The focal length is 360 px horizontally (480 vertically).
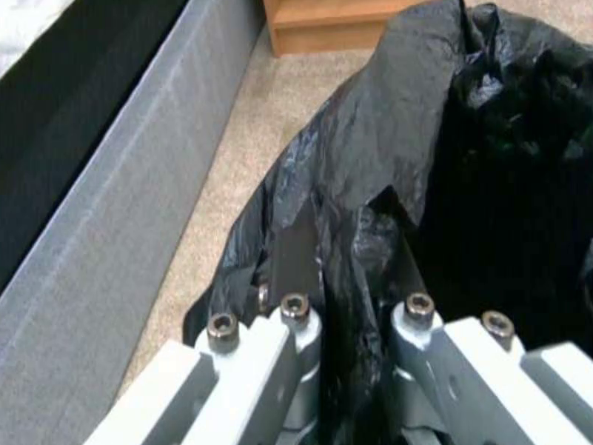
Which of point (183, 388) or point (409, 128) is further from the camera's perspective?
point (409, 128)

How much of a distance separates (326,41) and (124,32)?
0.452 meters

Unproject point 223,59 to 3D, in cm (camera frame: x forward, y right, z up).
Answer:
(74.6, -15.2, 25.2)

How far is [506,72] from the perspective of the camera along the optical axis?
15.6 centimetres

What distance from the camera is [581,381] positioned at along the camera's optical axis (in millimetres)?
71

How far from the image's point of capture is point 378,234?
0.109m

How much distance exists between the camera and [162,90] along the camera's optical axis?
1.847 ft

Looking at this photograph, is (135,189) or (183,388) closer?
(183,388)

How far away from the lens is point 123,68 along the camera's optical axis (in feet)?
1.758

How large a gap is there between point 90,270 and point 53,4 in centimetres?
22.7

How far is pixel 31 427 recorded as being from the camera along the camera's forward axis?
38.4 cm

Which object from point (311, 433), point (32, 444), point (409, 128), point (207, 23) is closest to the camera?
point (311, 433)

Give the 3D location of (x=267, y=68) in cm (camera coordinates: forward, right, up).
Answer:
(85.4, -6.9, 27.3)

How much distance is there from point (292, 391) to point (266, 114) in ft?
2.326

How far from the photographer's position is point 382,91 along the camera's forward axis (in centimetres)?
13.0

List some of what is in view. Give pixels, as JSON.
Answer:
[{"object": "black bag", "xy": [508, 151]}]

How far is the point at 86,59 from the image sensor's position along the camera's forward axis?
472mm

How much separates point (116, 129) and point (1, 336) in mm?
243
